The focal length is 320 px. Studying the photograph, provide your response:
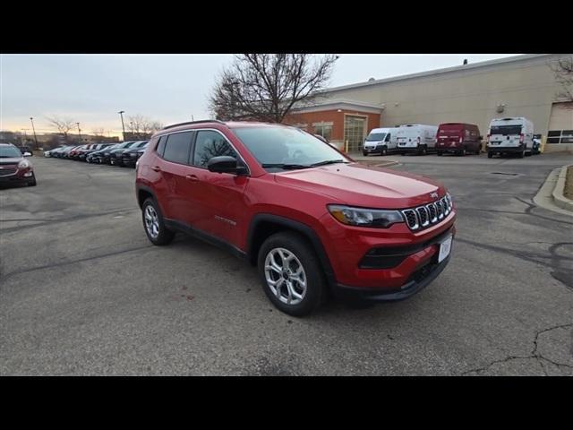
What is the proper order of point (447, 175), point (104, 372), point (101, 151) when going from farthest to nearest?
1. point (101, 151)
2. point (447, 175)
3. point (104, 372)

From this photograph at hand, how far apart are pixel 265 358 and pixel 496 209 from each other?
6.77 meters

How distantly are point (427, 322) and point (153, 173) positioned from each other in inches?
161

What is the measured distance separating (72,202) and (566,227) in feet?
38.3

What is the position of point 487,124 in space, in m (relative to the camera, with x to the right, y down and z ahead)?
(20.15, -9.02, 31.62)

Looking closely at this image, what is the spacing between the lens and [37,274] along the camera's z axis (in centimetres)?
405

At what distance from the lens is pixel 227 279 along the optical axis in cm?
373

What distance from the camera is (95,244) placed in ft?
17.2

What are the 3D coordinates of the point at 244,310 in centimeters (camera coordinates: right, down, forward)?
(-40, 93, 307)

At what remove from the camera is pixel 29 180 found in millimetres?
12273

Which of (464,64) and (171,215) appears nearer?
(171,215)

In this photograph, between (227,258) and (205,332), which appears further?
(227,258)

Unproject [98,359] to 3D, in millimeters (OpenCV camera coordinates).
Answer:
(-1433, 1105, 2410)

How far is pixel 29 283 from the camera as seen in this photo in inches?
149

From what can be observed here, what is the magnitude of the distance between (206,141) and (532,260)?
14.6 feet

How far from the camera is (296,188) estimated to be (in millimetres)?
2680

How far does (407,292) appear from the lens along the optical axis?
2.46m

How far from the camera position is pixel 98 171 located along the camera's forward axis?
19281 millimetres

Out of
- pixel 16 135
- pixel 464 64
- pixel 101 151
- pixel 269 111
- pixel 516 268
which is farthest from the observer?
pixel 16 135

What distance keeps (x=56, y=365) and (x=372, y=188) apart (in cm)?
277

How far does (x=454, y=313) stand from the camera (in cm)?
294

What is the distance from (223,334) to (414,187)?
2093 millimetres

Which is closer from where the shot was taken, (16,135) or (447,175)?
(447,175)
